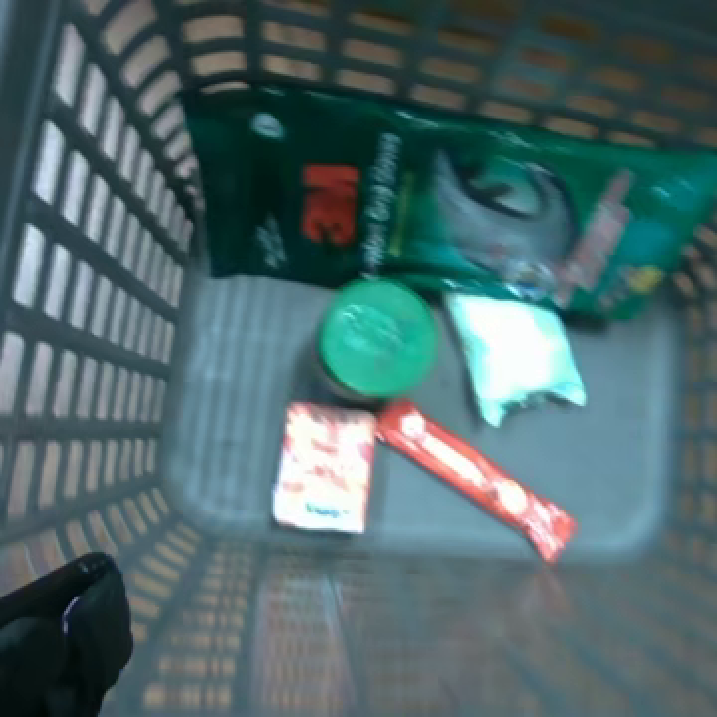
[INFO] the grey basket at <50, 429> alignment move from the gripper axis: left by 0.146 m, down by 0.057 m
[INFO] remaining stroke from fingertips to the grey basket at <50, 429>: 0.134 m
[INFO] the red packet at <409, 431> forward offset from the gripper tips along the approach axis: 0.294 m
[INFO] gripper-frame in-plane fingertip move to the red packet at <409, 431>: left by 0.020 m, down by 0.160 m
